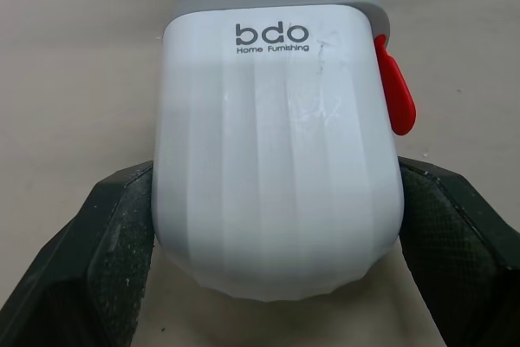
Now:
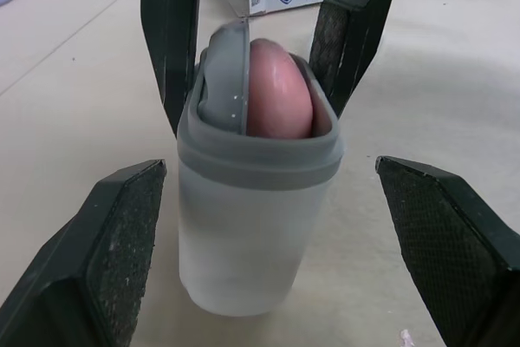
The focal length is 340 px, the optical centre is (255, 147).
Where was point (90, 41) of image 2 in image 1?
out of view
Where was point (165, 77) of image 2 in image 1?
moved
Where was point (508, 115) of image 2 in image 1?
out of view
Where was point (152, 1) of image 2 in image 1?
moved
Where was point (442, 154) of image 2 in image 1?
out of view
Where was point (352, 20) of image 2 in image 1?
out of view
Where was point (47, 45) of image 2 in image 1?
out of view
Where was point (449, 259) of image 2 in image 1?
on the gripper
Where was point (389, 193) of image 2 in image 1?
on the gripper
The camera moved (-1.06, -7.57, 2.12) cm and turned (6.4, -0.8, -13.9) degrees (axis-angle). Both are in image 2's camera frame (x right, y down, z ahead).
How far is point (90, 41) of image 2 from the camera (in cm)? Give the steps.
In image 1: out of view, so can't triangulate
Depth by eye ≈ 25.8 cm
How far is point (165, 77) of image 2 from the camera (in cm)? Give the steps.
In image 1: it moved, so can't triangulate
Depth by eye ≈ 9.9 cm
